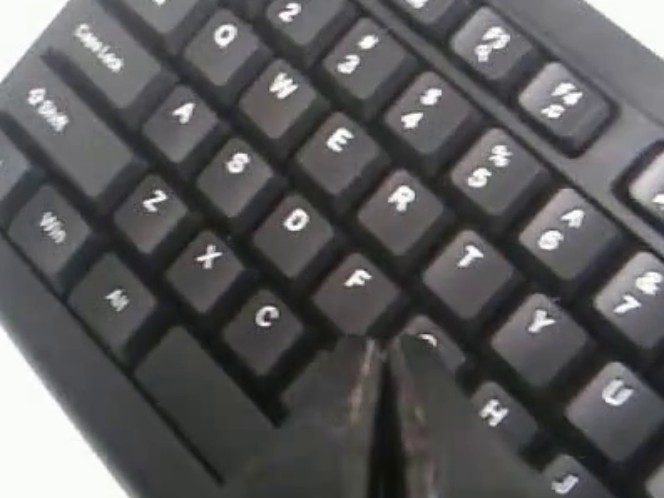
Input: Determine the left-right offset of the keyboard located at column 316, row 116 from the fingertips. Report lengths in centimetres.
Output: 1.3 centimetres left
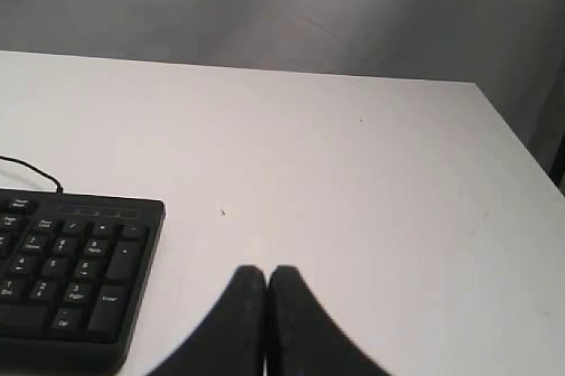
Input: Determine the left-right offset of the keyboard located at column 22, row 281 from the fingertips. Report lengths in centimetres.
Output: 14.0 centimetres left
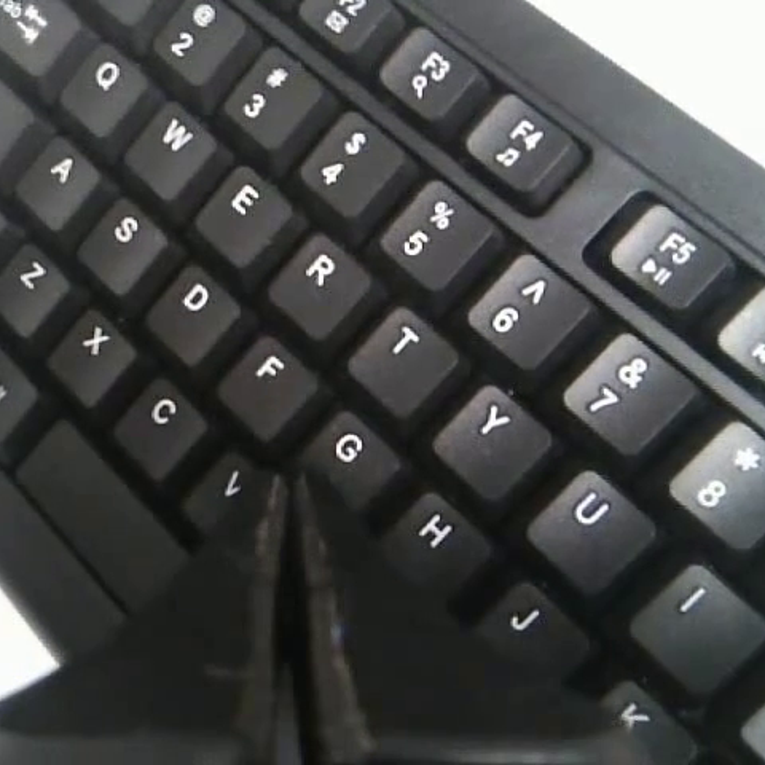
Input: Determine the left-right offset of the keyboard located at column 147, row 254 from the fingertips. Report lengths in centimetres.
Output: 2.6 centimetres left
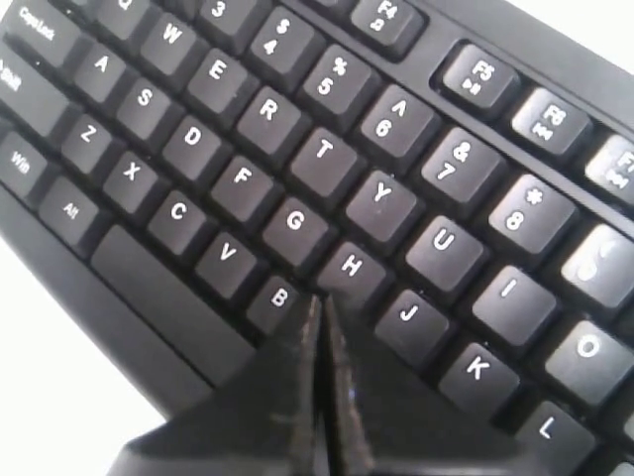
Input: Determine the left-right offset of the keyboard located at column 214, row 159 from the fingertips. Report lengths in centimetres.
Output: 3.0 centimetres left
